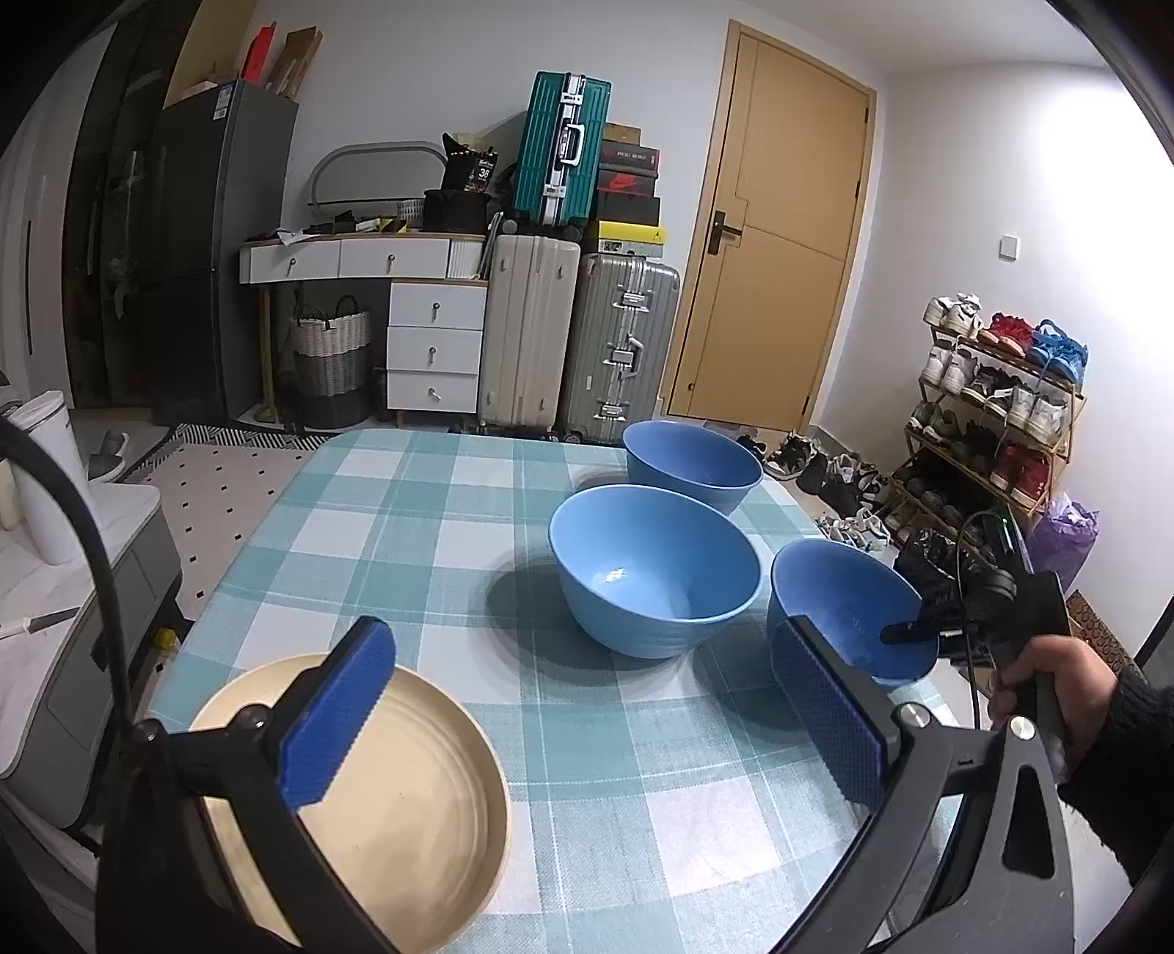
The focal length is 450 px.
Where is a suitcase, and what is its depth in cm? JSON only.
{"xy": [532, 273], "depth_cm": 136.8}
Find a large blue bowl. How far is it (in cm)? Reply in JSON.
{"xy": [654, 571], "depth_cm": 40.6}
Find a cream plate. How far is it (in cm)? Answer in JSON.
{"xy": [409, 823], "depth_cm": 18.3}
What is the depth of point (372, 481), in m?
0.495
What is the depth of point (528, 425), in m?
1.655
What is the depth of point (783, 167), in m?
1.621
